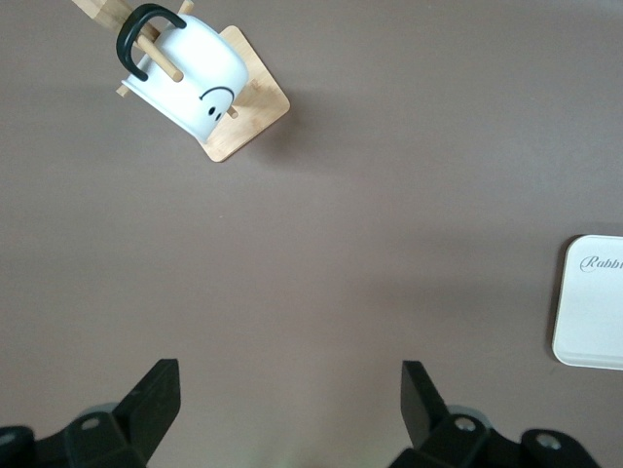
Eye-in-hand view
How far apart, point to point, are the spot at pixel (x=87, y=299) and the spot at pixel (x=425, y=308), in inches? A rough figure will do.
~24 inches.
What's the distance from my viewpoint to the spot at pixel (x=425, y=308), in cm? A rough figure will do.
~64 centimetres.
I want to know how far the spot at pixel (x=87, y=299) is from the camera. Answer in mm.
~694 millimetres.
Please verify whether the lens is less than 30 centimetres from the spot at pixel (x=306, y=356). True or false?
False.
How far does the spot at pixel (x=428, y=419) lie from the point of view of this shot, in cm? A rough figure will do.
~11 centimetres.
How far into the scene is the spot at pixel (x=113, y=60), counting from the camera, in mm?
~630 millimetres.
